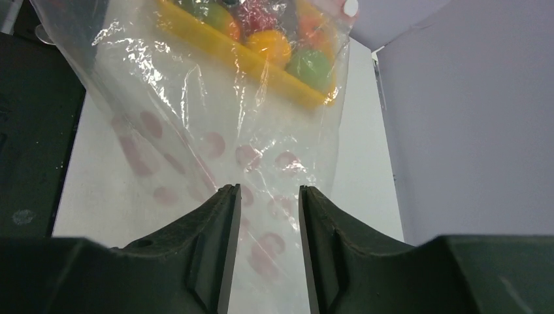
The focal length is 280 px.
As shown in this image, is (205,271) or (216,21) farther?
(216,21)

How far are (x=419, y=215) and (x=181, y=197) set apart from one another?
600 mm

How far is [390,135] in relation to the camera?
0.822 meters

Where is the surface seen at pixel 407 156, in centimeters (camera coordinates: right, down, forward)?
(36.5, 0.0, 77.9)

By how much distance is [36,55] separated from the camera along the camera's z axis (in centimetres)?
34.5

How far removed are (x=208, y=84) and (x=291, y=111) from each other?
0.184m

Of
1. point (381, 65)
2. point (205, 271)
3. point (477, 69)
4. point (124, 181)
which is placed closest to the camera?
point (205, 271)

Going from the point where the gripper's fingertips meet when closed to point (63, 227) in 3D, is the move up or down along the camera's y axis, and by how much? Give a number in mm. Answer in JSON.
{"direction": "down", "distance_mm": 61}

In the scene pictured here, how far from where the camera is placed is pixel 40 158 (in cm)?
31.7

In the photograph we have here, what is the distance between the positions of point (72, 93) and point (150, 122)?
0.321ft

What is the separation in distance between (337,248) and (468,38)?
0.856m

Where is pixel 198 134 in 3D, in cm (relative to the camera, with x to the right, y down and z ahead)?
(-12.0, -3.5, 44.7)

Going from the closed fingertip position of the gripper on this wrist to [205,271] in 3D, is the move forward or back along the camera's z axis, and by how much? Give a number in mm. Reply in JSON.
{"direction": "back", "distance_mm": 74}

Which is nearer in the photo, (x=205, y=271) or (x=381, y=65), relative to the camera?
(x=205, y=271)

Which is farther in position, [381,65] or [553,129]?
[381,65]

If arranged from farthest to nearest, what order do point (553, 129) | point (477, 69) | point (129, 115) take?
point (477, 69) → point (553, 129) → point (129, 115)

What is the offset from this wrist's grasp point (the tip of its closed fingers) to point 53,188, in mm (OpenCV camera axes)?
(-247, 17, 167)

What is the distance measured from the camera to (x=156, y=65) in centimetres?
43.4

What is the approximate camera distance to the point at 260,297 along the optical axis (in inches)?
16.73

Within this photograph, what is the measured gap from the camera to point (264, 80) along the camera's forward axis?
1.808 ft

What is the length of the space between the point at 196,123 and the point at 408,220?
1.946 feet

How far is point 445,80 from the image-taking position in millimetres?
732

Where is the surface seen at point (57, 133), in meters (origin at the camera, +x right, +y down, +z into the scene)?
(-0.259, -0.027, 0.334)

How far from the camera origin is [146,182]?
1.239ft

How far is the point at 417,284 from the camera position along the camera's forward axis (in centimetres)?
3.6

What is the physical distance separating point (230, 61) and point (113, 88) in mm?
205

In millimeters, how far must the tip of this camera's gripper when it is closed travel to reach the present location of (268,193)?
348
